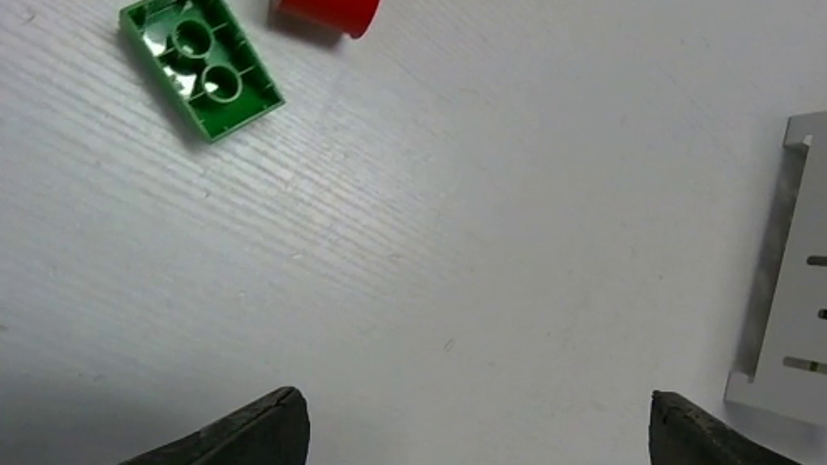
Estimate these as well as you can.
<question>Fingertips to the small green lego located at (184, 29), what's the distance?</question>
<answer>17.3 cm from the fingertips.</answer>
